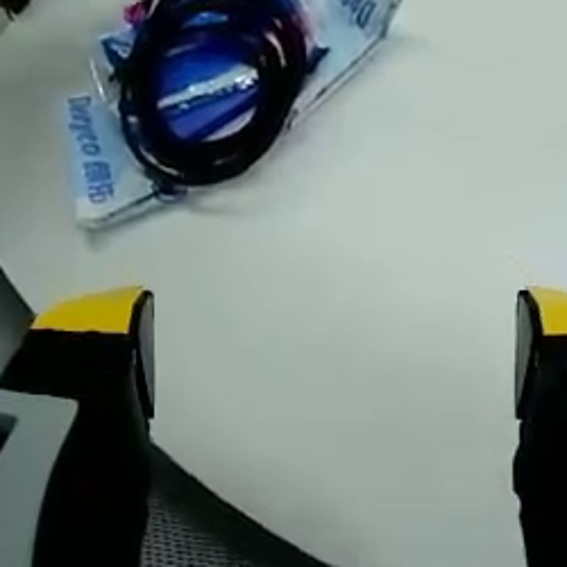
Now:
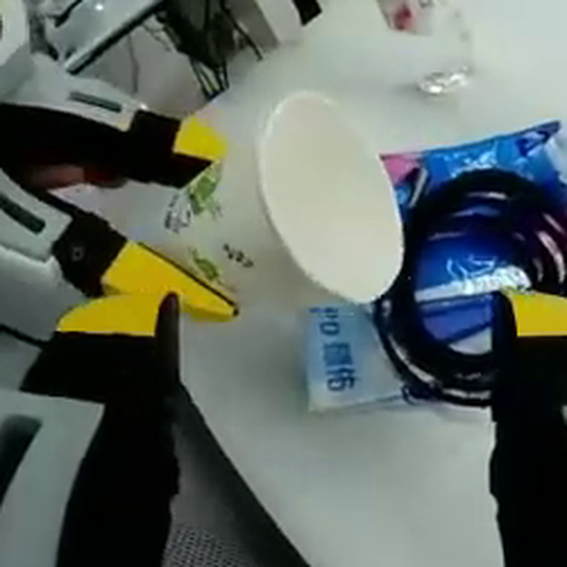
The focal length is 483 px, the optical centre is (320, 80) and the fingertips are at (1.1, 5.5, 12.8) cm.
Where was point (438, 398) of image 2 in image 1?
[185, 189]
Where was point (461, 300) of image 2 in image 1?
[198, 100]
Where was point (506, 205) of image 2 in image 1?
[234, 9]
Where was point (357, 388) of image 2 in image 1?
[115, 197]
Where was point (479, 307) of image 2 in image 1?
[216, 100]
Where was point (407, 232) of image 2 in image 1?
[146, 47]
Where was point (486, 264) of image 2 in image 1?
[219, 67]
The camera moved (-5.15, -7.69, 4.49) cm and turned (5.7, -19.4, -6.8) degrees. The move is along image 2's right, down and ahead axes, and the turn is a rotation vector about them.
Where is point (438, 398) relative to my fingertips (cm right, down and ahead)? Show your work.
Same point in image 1: (185, 189)
Lens distortion: too large to triangulate
Estimated depth ≈ 18.6 cm
Right of the camera ≈ 5.6 cm
Down from the camera ≈ 15.0 cm
From the fingertips = (right, down, depth) - fingertips = (5.6, 15.0, 18.6) - (1.1, 5.5, 12.8) = (4.5, 9.5, 5.8) cm
Would closing now pinch that exact spot? no
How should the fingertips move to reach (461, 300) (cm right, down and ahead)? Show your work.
Same point in image 1: (198, 100)
Lens distortion: too large to triangulate
Estimated depth ≈ 21.9 cm
Right of the camera ≈ 7.2 cm
Down from the camera ≈ 11.2 cm
From the fingertips = (right, down, depth) - fingertips = (7.2, 11.2, 21.9) - (1.1, 5.5, 12.8) = (6.1, 5.7, 9.1) cm
Would closing now pinch that exact spot? no
